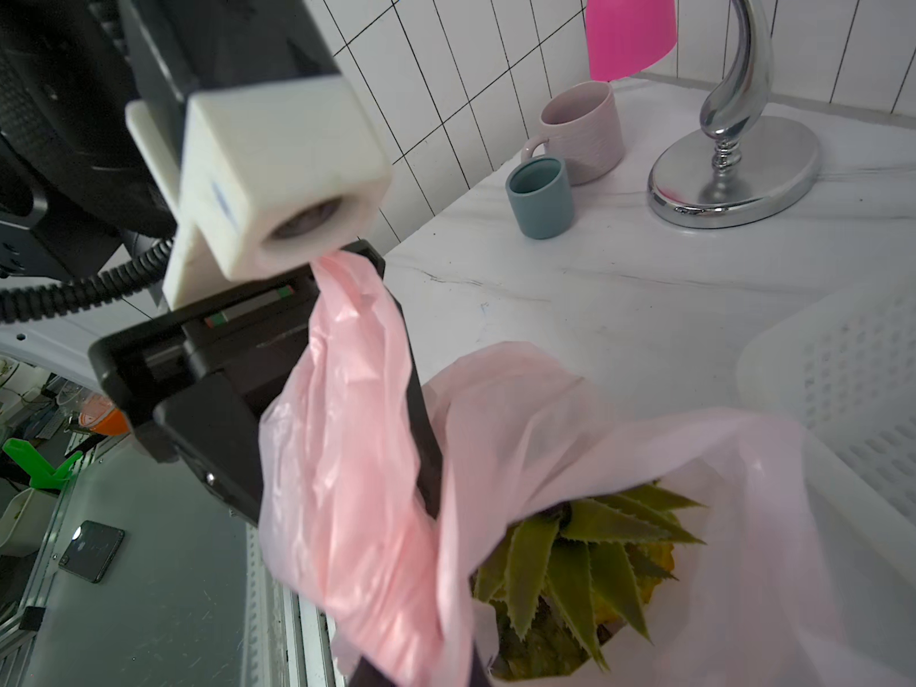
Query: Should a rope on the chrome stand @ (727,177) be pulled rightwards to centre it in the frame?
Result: No.
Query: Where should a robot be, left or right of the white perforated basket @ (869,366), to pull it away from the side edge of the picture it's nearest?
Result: Left.
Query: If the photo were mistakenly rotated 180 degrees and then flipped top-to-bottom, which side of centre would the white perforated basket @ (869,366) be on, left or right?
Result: Left.
